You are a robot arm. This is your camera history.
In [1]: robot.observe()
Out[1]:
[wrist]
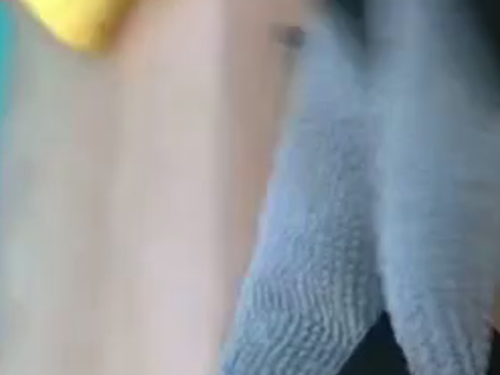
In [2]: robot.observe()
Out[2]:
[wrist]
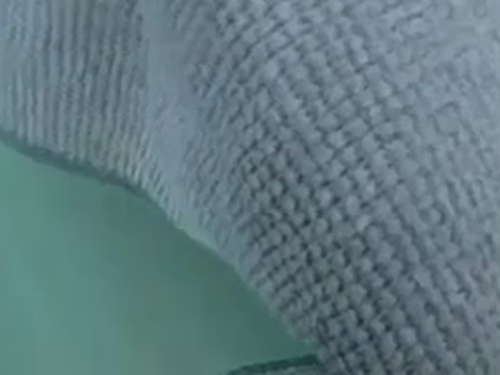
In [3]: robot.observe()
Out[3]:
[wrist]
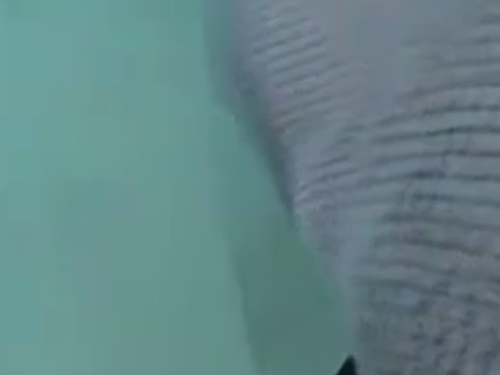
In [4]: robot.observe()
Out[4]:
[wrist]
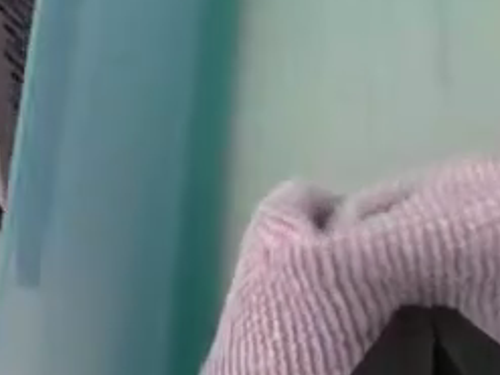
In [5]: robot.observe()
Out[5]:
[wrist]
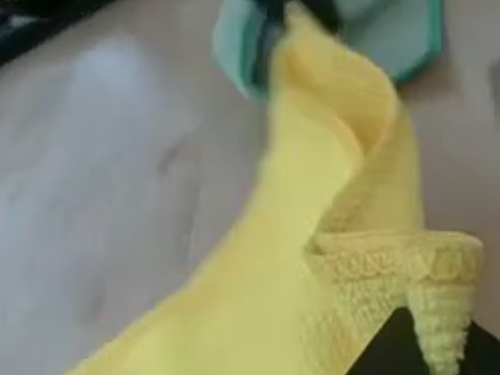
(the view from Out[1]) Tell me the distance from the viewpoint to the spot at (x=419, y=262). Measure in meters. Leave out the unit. 0.088
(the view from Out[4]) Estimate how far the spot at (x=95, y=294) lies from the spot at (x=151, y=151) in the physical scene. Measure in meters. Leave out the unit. 0.039
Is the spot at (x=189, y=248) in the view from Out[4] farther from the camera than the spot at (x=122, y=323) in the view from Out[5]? no
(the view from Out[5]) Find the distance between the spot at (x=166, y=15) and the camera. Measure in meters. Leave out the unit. 0.467
